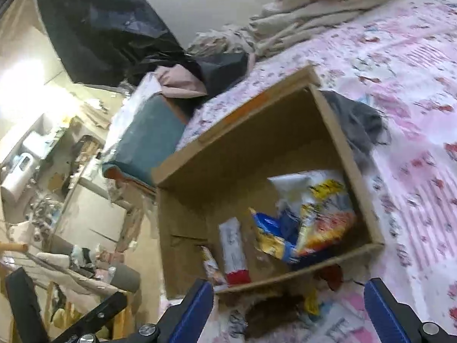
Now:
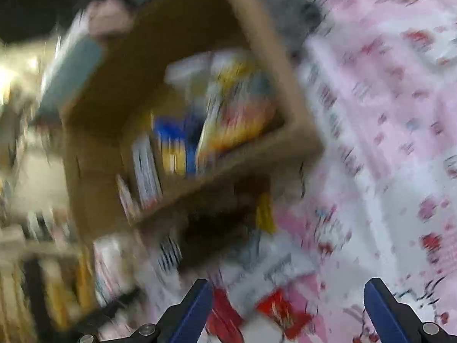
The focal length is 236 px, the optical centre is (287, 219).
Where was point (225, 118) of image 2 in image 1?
[319, 225]
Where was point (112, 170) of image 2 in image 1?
[198, 239]
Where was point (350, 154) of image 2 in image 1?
[403, 251]
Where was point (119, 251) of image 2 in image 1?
hidden
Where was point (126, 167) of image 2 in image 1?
[211, 239]
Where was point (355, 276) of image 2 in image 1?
hidden
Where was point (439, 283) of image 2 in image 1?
out of view
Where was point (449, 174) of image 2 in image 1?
out of view
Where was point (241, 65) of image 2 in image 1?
[330, 183]
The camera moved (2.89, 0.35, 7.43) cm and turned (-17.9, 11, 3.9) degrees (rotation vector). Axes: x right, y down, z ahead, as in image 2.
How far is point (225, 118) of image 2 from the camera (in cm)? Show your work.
Same point in image 1: (319, 225)
Lens distortion: too large to triangulate
Depth ≈ 15.6 cm
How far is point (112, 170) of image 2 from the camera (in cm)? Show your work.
Same point in image 1: (198, 239)
Lens distortion: too large to triangulate
Depth ≈ 26.2 cm
